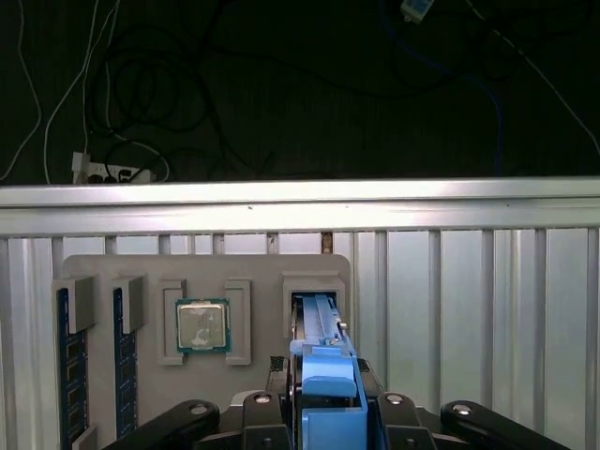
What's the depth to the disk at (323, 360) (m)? 0.129 meters
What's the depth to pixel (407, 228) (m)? 0.273 meters
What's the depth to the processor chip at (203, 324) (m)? 0.253 meters
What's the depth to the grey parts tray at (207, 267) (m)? 0.264 meters
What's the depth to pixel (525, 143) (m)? 1.099 meters
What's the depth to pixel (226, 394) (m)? 0.267 meters
